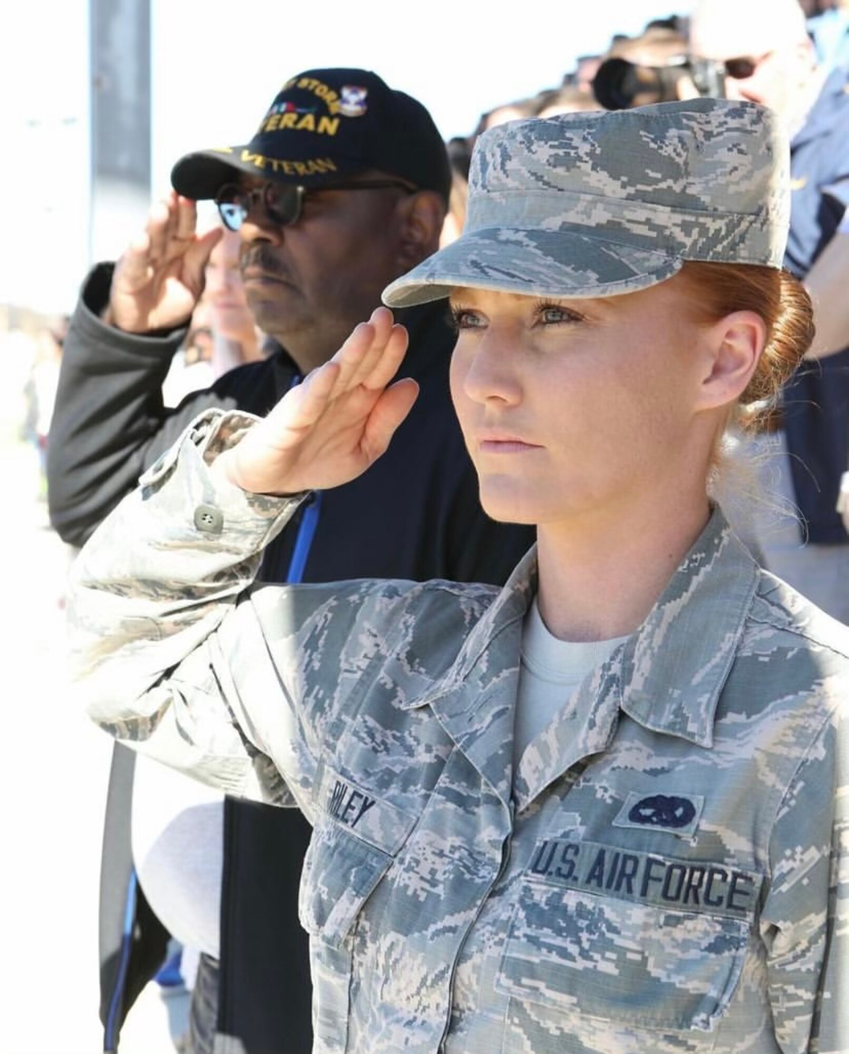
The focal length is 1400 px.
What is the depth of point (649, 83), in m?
3.324
